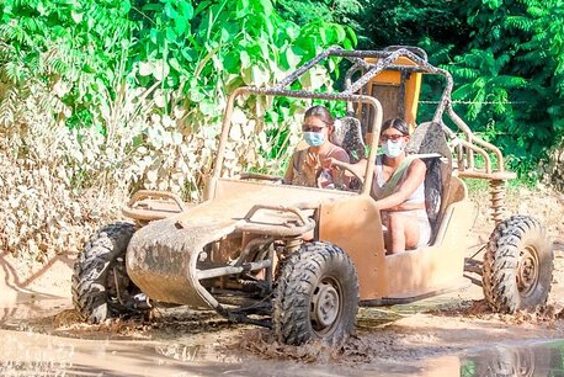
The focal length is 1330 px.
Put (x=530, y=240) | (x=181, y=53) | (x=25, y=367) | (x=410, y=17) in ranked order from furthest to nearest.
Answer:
(x=410, y=17) > (x=181, y=53) > (x=530, y=240) > (x=25, y=367)

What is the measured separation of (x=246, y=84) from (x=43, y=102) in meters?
2.04

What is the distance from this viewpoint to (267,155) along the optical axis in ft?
40.4

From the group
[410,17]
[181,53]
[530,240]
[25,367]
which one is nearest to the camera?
[25,367]

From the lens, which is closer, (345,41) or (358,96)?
(358,96)

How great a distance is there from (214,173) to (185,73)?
246 cm

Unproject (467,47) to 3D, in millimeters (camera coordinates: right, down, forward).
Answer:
(2255, -1716, 16150)

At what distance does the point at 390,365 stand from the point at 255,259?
4.07 ft

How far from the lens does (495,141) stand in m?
15.5

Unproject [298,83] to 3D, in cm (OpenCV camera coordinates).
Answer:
(15, -98, 1236)

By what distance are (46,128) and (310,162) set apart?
7.72 ft

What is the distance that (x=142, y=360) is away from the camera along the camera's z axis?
7991 millimetres

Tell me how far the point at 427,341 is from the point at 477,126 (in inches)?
279

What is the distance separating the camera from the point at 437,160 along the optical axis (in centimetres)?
981

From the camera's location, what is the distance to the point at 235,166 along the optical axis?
12001mm

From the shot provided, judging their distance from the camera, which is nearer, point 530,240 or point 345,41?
point 530,240

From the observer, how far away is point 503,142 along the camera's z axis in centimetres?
1554

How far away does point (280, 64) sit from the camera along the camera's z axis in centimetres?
1203

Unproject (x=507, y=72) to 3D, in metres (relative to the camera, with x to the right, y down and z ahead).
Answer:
(2.71, -1.39, 15.90)

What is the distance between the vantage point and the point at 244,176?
9.96 meters

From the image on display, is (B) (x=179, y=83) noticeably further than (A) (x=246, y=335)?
Yes

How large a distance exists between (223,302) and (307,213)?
0.79 meters

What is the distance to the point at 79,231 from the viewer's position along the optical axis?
428 inches
